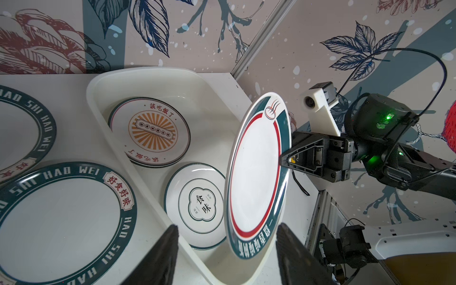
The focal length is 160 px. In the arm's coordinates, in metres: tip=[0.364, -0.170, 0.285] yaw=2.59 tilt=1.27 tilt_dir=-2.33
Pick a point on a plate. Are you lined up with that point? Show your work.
Plate: pixel (257, 177)
Where the gripper would land if it went straight down: (138, 272)
Gap right in the picture ≈ 0.078 m
Gap up in the picture ≈ 0.080 m
Picture right, in the arm's axes = (cos(yaw), sin(yaw)) = (cos(2.59), sin(2.59)) = (-0.852, 0.524)
Picture up, in the arm's axes = (-sin(yaw), cos(yaw)) = (-0.524, -0.852)
Move = gap right * picture right + gap up * picture up = 0.078 * (-0.852, 0.524) + 0.080 * (-0.524, -0.852) = (-0.108, -0.027) m
New position = tip + move = (0.364, -0.170) + (-0.108, -0.027) = (0.256, -0.197) m
Length of the move = sqrt((-0.108)^2 + (-0.027)^2) = 0.111 m
Lined up (within 0.02 m)? 0.111 >= 0.02, so no
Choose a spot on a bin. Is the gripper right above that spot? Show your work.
Bin: pixel (103, 81)
Where the gripper would land if it went straight down: (138, 272)
Gap right in the picture ≈ -0.171 m
Gap up in the picture ≈ 0.260 m
Picture right, in the arm's axes = (cos(yaw), sin(yaw)) = (cos(2.59), sin(2.59)) = (-0.852, 0.524)
Picture up, in the arm's axes = (-sin(yaw), cos(yaw)) = (-0.524, -0.852)
Move = gap right * picture right + gap up * picture up = -0.171 * (-0.852, 0.524) + 0.260 * (-0.524, -0.852) = (0.009, -0.311) m
New position = tip + move = (0.364, -0.170) + (0.009, -0.311) = (0.373, -0.481) m
Length of the move = sqrt(0.009^2 + (-0.311)^2) = 0.311 m
Lined up (within 0.02 m)? 0.311 >= 0.02, so no
